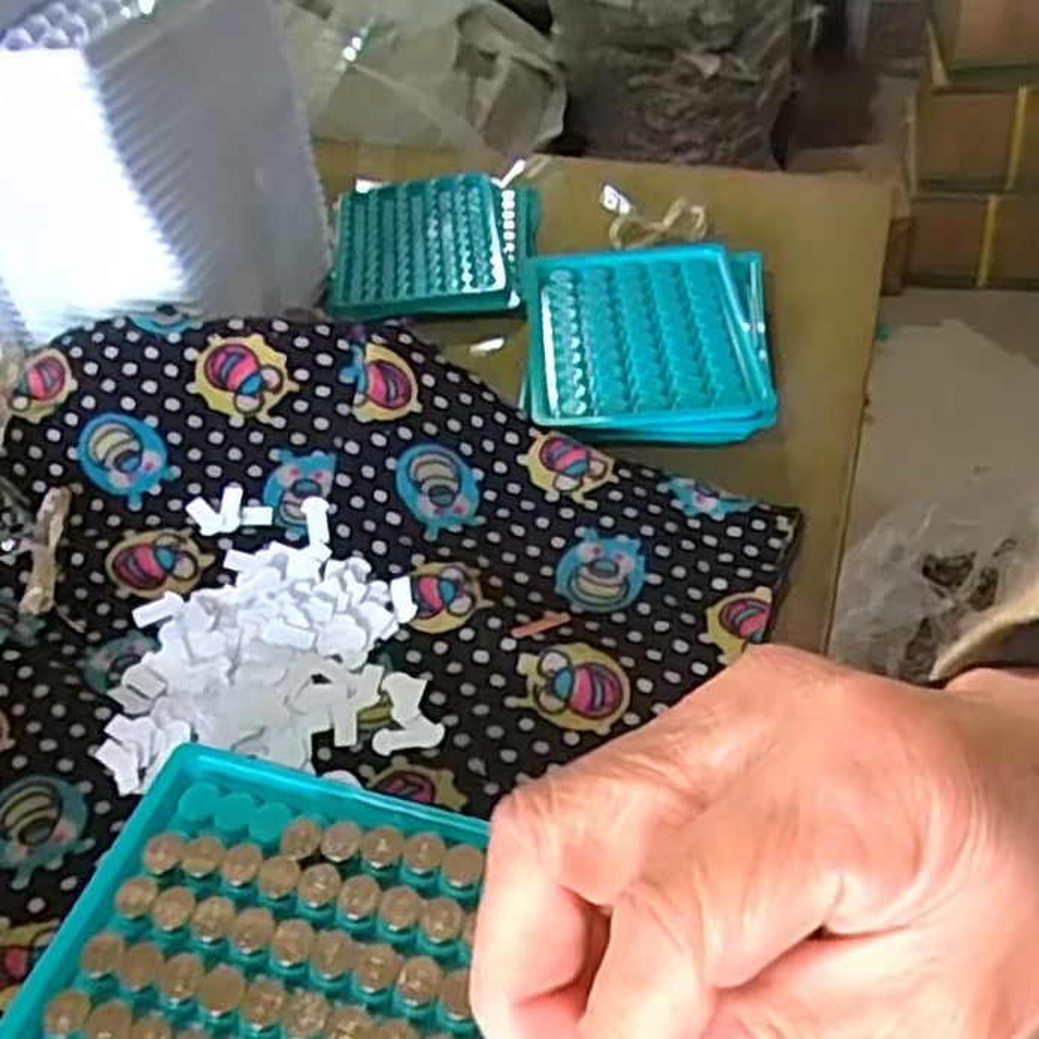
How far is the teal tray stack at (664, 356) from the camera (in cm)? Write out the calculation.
Edge pixels: (521, 389), (776, 389)
Actual size: about 11.4 cm
Size in the image = 776 - 521 = 255 px
Focal length: about 1040 px
Distance from the camera = focal length * actual size / size in the image = 1040 * 11.4 / 255 = 46.5 cm
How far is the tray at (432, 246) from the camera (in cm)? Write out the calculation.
Edge pixels: (334, 249), (536, 242)
Actual size: about 10.4 cm
Size in the image = sqrt((536 - 334)^2 + (249 - 242)^2) = 202 px
Distance from the camera = focal length * actual size / size in the image = 1040 * 10.4 / 202 = 53.5 cm
